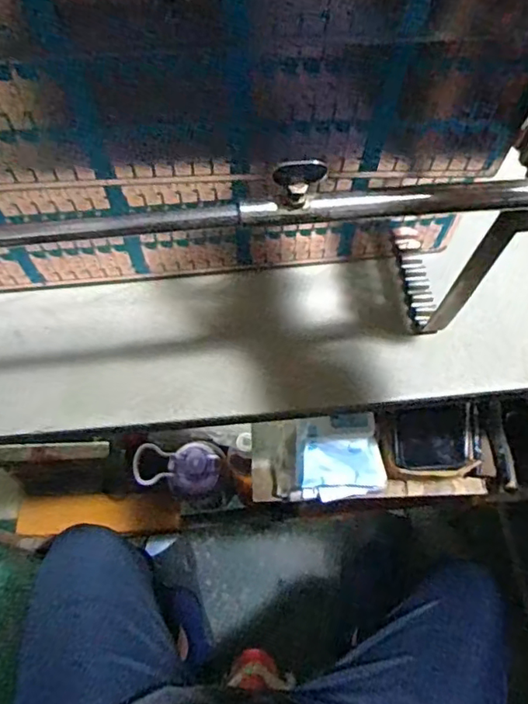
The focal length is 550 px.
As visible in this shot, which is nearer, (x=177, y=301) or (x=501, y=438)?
(x=177, y=301)

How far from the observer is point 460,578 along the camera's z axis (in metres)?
0.626

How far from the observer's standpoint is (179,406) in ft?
1.443

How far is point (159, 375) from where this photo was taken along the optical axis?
1.487 feet

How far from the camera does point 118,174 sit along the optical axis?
1.192 feet

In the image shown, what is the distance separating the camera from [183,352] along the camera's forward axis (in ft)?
1.520

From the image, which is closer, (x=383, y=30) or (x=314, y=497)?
(x=383, y=30)

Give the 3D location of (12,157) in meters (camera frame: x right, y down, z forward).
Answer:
(-0.154, -0.120, 0.342)

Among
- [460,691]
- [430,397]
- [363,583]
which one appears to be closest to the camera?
[430,397]

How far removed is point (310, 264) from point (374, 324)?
0.078 m

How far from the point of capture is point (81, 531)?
728 mm

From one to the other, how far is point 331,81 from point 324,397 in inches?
9.06

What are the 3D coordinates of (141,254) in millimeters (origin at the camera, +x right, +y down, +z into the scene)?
(-99, -79, 449)

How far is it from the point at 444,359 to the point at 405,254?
0.339ft

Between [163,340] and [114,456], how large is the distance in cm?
44.1

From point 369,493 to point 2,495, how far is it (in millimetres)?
603

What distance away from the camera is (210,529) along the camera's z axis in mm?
1096

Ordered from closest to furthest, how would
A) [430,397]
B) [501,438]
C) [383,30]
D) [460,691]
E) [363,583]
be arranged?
[383,30] < [430,397] < [460,691] < [501,438] < [363,583]

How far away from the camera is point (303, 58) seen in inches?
12.30

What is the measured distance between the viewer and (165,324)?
18.53 inches

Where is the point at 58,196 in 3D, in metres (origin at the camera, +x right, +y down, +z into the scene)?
(-0.142, -0.107, 0.384)

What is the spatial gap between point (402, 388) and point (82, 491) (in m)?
0.589
